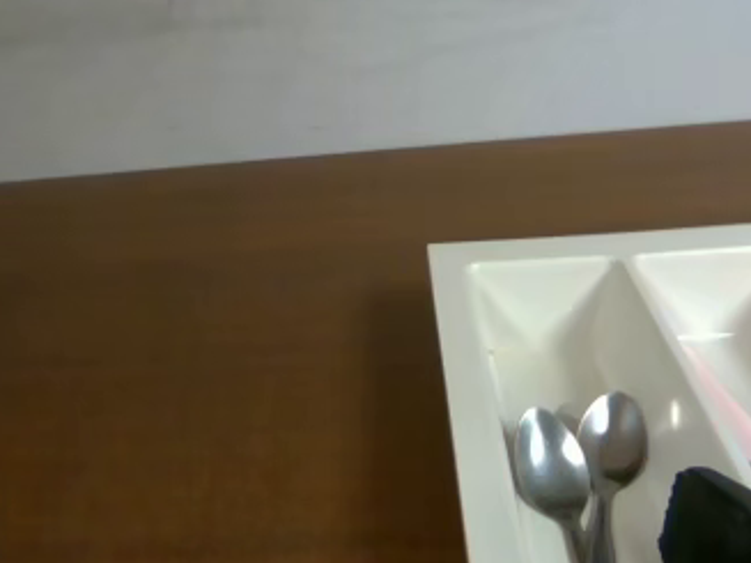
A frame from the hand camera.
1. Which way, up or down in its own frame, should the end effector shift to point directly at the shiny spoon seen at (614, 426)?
down
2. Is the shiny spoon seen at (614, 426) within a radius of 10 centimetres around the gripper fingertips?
nope
